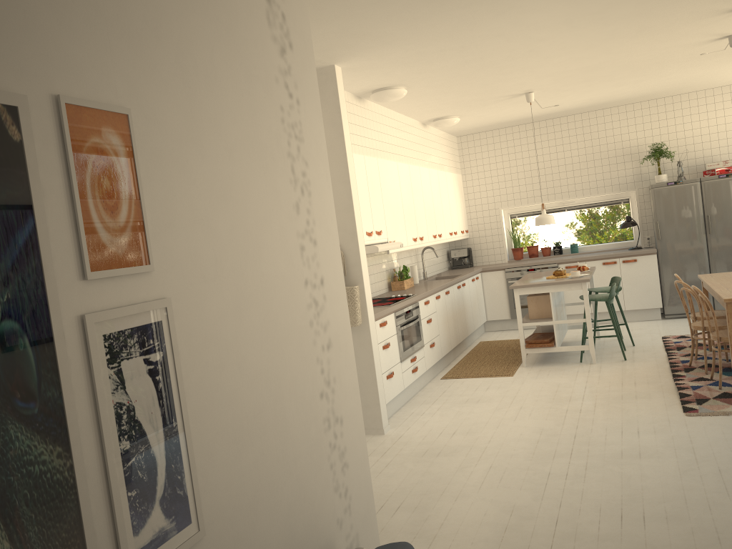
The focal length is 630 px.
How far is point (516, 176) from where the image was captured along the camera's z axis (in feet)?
30.4

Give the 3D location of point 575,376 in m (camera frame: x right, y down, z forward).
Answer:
(1.98, 1.01, 5.99)

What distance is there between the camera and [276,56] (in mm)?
1636

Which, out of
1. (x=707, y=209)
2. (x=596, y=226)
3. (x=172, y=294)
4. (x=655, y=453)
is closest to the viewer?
(x=172, y=294)

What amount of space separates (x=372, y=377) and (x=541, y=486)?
1.70m

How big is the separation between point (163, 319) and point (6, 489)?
38cm

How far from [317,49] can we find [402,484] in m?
2.97

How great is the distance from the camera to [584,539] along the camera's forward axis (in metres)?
2.99

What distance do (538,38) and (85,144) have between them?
4568 millimetres

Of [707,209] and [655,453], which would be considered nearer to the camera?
[655,453]

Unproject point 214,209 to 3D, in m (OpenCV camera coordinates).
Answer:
(-0.32, -0.12, 1.32)

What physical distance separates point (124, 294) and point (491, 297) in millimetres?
8247

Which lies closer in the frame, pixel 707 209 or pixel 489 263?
pixel 707 209

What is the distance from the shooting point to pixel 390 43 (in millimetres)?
4530

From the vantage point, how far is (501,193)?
30.7 feet

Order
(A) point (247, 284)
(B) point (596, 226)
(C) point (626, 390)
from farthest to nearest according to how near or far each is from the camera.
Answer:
(B) point (596, 226) → (C) point (626, 390) → (A) point (247, 284)

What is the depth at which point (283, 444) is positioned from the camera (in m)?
1.47

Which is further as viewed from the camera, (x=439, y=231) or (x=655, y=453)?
(x=439, y=231)

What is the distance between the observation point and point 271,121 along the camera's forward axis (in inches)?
62.2

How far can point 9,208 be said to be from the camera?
0.87 meters

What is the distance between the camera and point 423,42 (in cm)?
460

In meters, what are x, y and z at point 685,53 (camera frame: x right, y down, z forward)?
(3.07, -2.07, 6.08)

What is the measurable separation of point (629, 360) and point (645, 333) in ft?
4.64
